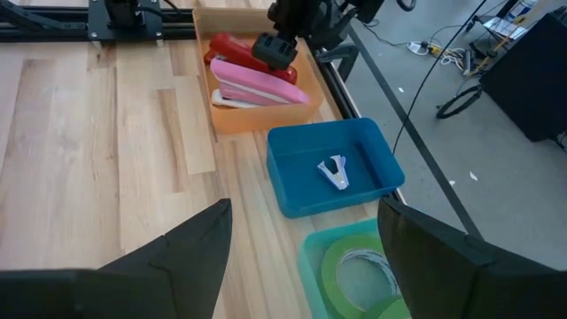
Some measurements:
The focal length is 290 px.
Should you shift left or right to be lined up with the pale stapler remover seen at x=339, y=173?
right
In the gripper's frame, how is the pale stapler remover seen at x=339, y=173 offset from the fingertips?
right 8.3 cm; down 12.4 cm; forward 33.1 cm
